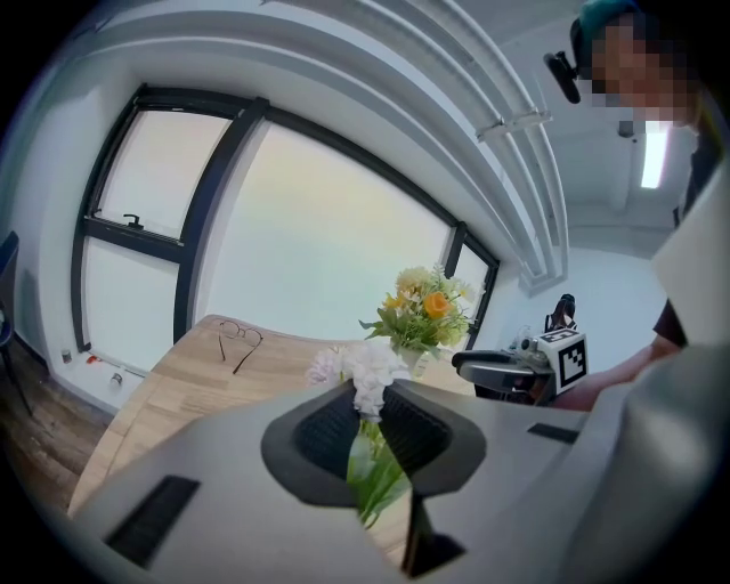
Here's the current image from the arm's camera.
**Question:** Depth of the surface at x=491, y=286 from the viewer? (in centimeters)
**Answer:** The distance between the lens and the surface at x=491, y=286 is 177.9 centimeters.

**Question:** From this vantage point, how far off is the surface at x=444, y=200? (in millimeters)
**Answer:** The surface at x=444, y=200 appears at a camera distance of 1117 millimeters.

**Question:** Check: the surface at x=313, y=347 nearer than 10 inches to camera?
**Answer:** nope

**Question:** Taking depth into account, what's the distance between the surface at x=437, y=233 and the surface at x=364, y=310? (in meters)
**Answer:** A straight line from the surface at x=437, y=233 to the surface at x=364, y=310 would be 0.870 meters long.

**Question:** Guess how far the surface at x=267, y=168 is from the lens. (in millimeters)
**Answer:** The camera sees the surface at x=267, y=168 at a depth of 717 millimeters.

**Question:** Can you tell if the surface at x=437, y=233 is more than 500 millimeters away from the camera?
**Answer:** yep

